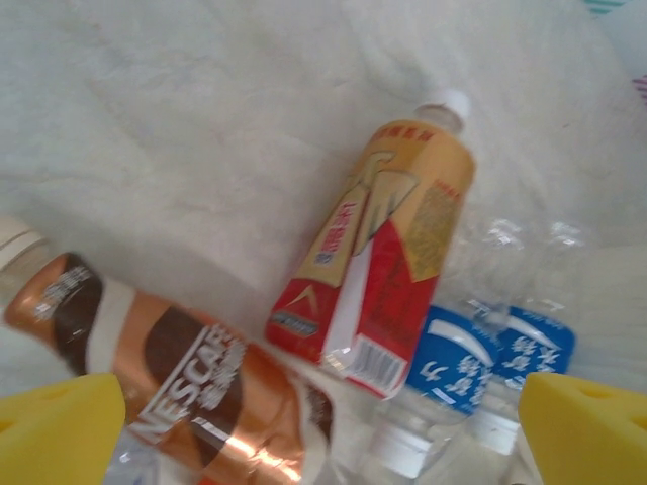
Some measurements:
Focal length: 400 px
In which direction and by how much should the end effector translate sideways to align with the red-and-gold bottle at pixel (379, 267)?
Options: left by 2.8cm | right by 2.8cm
right by 2.8cm
How much reach is still needed along the approach axis to get level with the red-and-gold bottle at pixel (379, 267)?
Options: 19.1cm | 9.1cm | 4.3cm | 40.3cm
9.1cm
For alignment with the copper Nescafe bottle at pixel (173, 384), what lateral step should the arm take?
Options: left by 5.3cm | right by 5.3cm
left by 5.3cm
How far past the fingertips, in the pointing direction, is the copper Nescafe bottle at pixel (173, 384)?
Options: 5.8cm | 3.9cm
3.9cm
